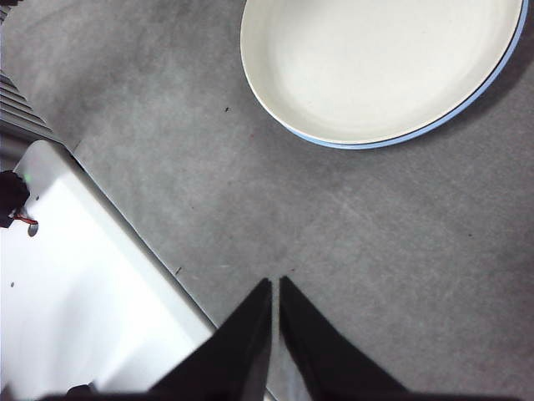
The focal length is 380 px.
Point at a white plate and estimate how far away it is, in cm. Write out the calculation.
Location: (356, 74)
Opposite edges: (245, 74), (497, 74)
Apparent size = 497 - 245 = 252 px
Actual size: about 18.7 cm
Distance = focal length * actual size / apparent size = 380 * 18.7 / 252 = 28.2 cm
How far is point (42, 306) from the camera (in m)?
0.41
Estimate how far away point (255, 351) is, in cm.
8.4
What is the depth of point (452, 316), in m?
0.24
